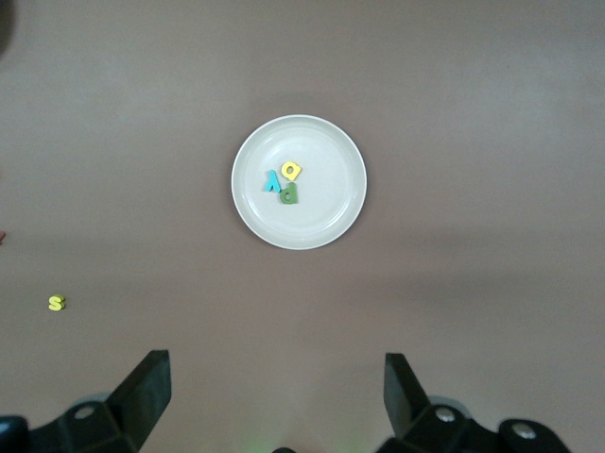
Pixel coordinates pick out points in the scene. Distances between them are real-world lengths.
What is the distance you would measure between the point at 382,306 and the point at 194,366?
1.102 feet

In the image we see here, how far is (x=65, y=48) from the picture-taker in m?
0.52

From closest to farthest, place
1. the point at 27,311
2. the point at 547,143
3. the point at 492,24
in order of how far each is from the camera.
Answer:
1. the point at 492,24
2. the point at 547,143
3. the point at 27,311

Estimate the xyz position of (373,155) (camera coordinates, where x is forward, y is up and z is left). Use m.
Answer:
(0.552, 0.110, -0.104)

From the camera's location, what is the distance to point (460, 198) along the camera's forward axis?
56.6 cm

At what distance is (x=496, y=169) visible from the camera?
55.7cm

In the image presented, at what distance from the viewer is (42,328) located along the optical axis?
0.61 metres

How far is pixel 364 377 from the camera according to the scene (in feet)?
2.06

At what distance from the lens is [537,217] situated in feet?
1.88

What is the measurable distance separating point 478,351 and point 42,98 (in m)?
0.80

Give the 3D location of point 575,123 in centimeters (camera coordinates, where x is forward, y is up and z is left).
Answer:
(54.4, 15.8, -40.6)

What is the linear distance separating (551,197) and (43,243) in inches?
31.68

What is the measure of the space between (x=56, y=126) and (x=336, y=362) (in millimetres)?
576

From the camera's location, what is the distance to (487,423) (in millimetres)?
639

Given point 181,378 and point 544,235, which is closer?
point 544,235

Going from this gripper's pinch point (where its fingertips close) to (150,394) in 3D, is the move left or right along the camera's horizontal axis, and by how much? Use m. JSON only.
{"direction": "left", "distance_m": 0.045}

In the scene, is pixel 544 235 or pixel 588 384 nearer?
pixel 544 235

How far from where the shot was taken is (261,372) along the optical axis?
2.051 feet

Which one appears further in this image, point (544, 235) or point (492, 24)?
point (544, 235)

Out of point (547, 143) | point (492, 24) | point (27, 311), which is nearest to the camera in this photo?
point (492, 24)

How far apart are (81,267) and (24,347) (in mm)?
184

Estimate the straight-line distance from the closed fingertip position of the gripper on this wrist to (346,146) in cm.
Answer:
41.5

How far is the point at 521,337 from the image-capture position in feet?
2.00

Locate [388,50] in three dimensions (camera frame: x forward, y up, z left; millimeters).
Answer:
(522, 255, -121)

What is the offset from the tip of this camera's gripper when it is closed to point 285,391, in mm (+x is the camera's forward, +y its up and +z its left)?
(468, -224, 24)

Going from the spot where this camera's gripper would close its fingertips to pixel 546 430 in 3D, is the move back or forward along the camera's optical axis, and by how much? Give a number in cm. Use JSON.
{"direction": "back", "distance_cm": 6.8}

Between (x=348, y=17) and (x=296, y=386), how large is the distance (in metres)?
0.59
